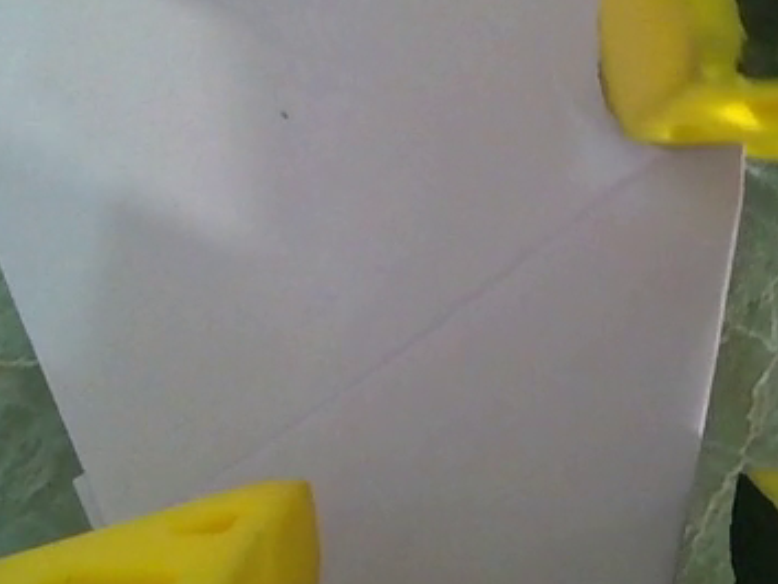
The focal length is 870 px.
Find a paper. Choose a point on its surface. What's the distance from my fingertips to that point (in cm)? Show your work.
Where the fingertips would meet: at (518, 521), depth: about 9.4 cm
Paper: at (250, 12), depth: about 15.7 cm
Ahead = object depth - fingertip depth = 15.7 - 9.4 = 6.3 cm
Right of the fingertips: about -4.8 cm
Down from the fingertips: about -6.9 cm
Distance = sqrt(ahead^2 + right^2 + down^2) = sqrt(6.3^2 + (-4.8)^2 + (-6.9)^2) = 10.5 cm
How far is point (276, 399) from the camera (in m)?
0.130
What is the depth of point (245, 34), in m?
0.155
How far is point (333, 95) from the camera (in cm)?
15.0
